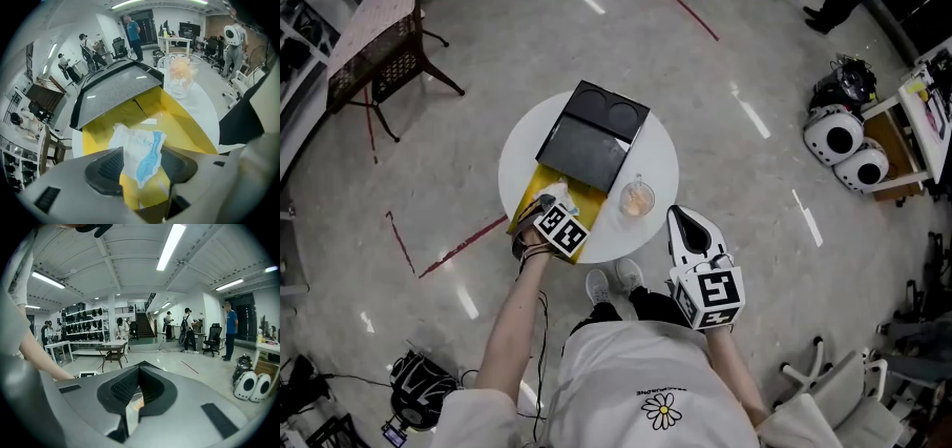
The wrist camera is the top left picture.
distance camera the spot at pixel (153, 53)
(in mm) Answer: About 1330 millimeters
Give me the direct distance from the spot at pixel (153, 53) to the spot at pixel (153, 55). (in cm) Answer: About 7.1 centimeters
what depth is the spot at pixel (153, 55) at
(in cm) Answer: About 134.5 centimeters
